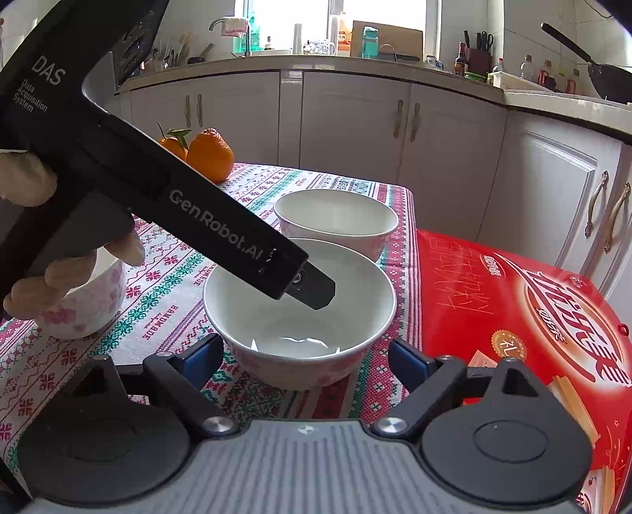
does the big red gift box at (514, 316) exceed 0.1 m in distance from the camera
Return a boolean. True
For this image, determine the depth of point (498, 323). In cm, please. It's about 23.4 cm away.
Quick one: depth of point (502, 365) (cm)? Somewhere near 8.0 cm.
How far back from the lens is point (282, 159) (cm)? Approximately 109.2 cm.
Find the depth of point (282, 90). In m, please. 0.933 m, roughly.
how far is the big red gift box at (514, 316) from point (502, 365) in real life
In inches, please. I'd say 8.5 in.
